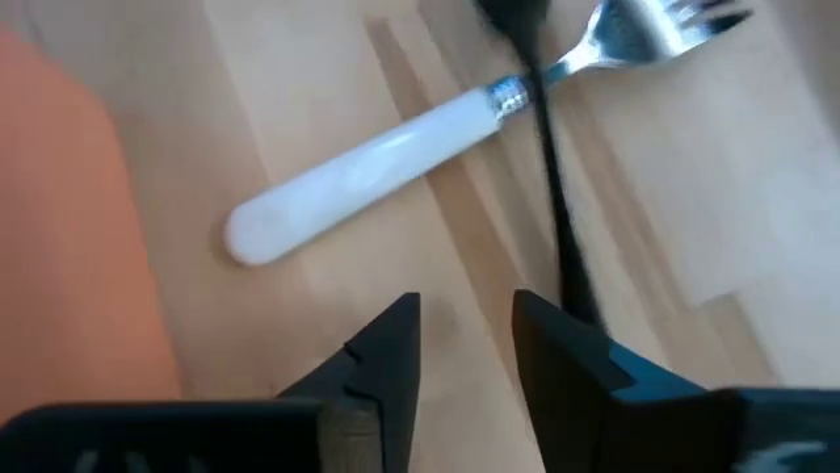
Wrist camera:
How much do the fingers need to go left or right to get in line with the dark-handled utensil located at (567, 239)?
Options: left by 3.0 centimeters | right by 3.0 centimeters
right by 3.0 centimeters
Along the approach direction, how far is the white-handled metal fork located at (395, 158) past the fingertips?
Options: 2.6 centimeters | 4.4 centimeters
2.6 centimeters
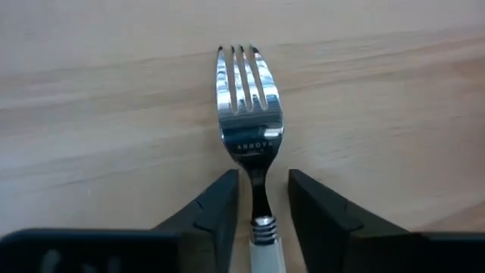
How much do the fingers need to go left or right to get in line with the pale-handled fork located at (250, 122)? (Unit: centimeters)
Left by 0.8 centimeters
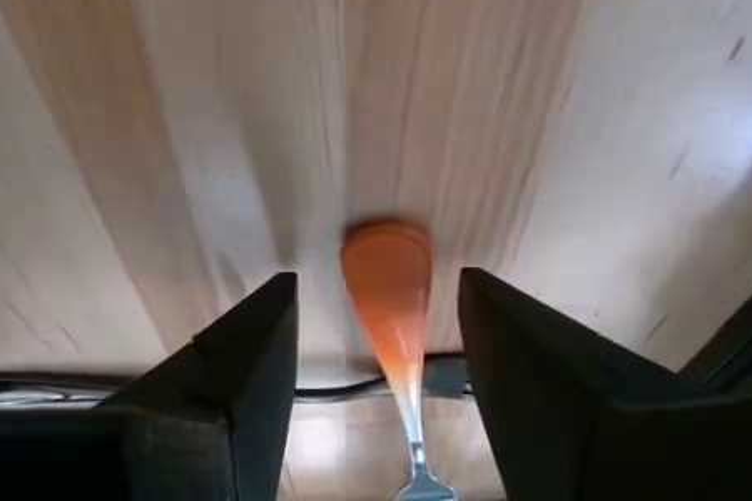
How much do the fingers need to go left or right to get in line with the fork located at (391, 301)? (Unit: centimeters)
Right by 0.2 centimeters
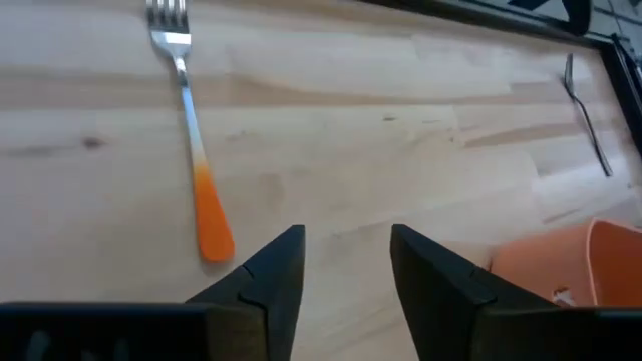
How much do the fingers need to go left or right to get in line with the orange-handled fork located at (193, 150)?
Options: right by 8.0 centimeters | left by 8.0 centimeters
left by 8.0 centimeters
